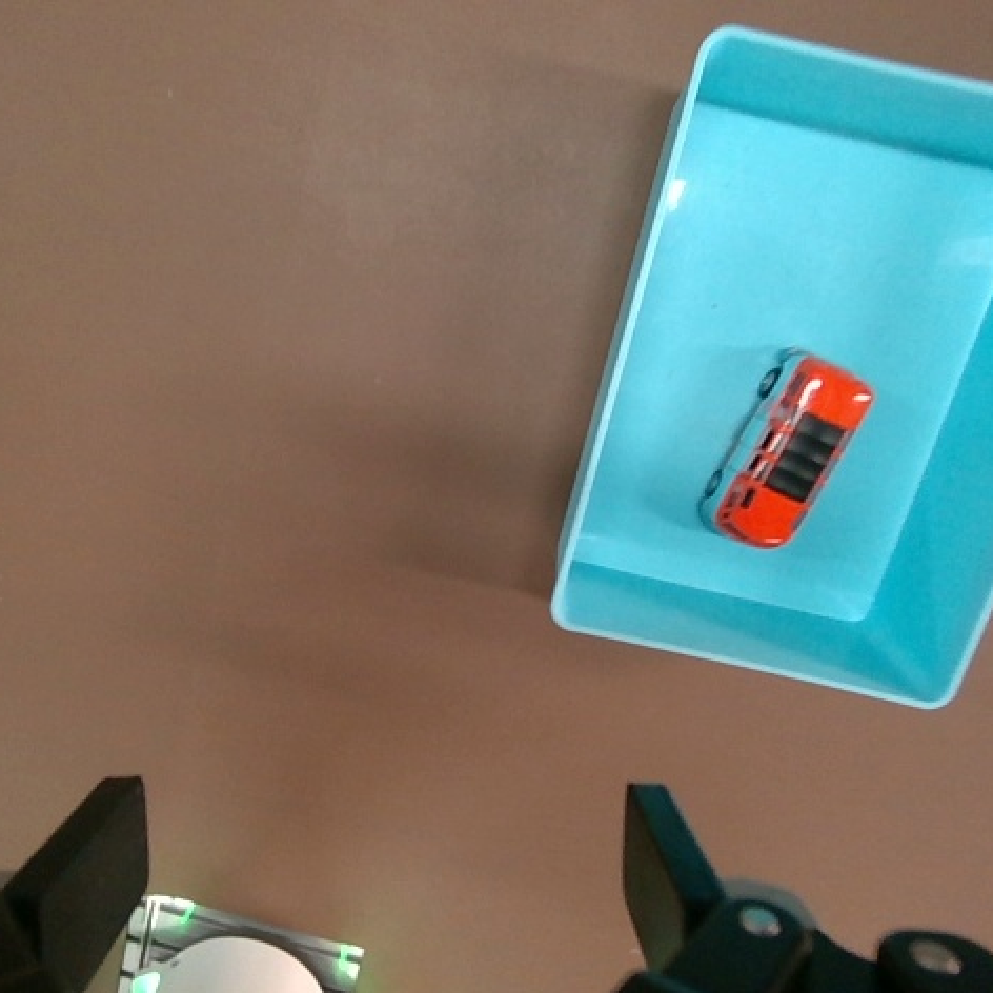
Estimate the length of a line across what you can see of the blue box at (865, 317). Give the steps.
True size: about 32.1 cm
Endpoints: (777, 672), (927, 72)
Size in pixels = sqrt((927 - 777)^2 + (672 - 72)^2) = 618 px
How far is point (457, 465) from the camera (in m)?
0.553
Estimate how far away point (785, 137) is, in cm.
48.5
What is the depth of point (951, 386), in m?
0.519
